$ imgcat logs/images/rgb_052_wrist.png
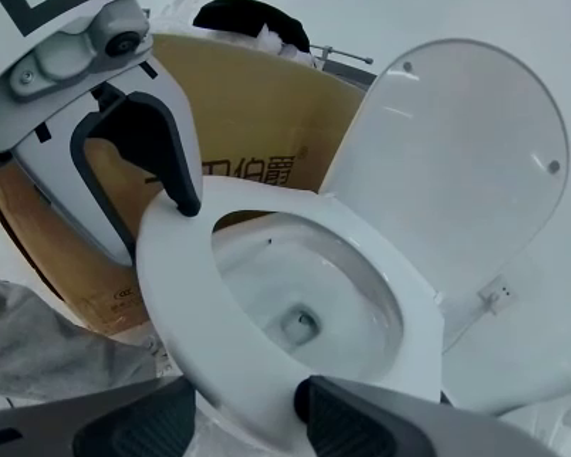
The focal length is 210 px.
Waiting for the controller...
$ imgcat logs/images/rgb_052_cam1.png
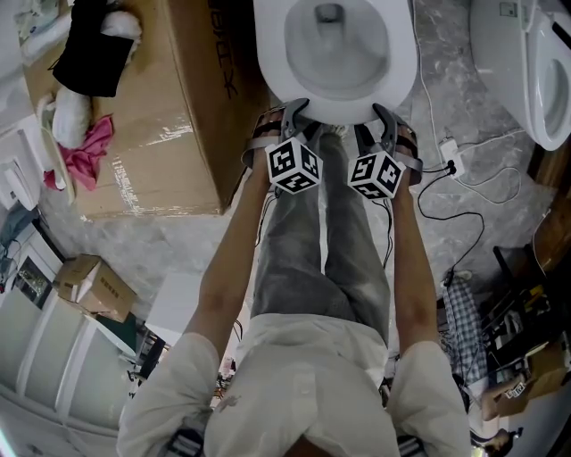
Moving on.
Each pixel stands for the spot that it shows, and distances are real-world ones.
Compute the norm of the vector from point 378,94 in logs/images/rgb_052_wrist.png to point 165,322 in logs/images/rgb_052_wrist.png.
48.0 centimeters
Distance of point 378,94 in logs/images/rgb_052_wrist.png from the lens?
37.9 centimeters
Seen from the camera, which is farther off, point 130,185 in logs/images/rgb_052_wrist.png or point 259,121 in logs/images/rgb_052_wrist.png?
Point 259,121 in logs/images/rgb_052_wrist.png
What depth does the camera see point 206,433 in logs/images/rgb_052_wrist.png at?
33.0 centimeters
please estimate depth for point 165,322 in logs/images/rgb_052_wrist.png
8.8 centimeters
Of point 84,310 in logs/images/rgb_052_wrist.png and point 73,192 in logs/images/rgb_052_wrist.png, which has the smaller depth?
Point 73,192 in logs/images/rgb_052_wrist.png
